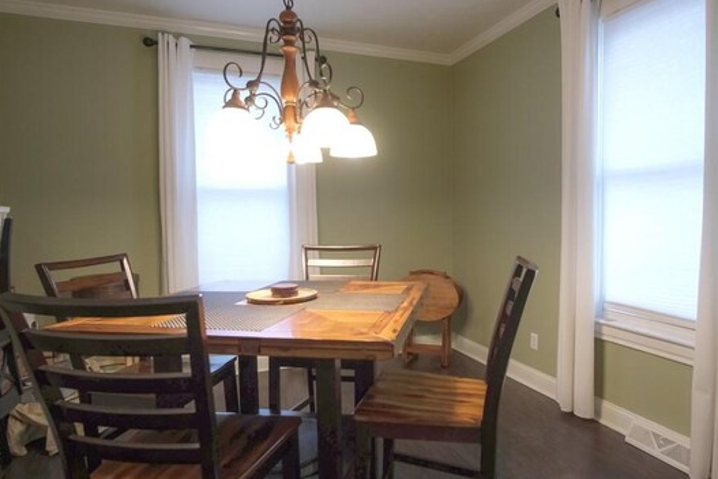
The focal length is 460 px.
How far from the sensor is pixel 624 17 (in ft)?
7.61

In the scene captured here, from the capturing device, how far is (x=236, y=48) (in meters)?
3.40

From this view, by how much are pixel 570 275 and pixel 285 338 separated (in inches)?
74.2

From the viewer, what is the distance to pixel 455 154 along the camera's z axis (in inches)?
154

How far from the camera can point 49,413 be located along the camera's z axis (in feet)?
3.62

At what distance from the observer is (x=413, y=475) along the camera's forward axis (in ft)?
6.53

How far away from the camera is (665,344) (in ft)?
6.87

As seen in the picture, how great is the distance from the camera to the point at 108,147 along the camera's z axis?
128 inches

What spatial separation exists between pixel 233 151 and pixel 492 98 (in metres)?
1.93

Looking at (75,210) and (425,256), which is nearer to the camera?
(75,210)

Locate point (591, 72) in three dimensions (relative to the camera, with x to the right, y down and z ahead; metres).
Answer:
(1.24, -0.88, 2.39)

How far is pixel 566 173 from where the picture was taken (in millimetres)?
2536

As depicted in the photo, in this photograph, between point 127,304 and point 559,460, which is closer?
point 127,304

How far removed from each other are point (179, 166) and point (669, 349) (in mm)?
3090

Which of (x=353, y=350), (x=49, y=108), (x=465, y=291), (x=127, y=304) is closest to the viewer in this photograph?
(x=127, y=304)

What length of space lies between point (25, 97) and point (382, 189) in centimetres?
248

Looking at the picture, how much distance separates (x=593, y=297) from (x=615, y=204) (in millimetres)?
515

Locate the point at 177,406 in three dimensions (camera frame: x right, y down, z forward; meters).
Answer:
(-0.74, 0.69, 1.92)

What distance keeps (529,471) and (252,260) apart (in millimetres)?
2311

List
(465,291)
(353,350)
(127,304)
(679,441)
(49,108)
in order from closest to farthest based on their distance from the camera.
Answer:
1. (127,304)
2. (353,350)
3. (679,441)
4. (49,108)
5. (465,291)

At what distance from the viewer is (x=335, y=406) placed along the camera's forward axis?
4.37 ft

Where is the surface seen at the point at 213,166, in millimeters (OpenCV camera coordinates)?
(-1044, -523, 3401)
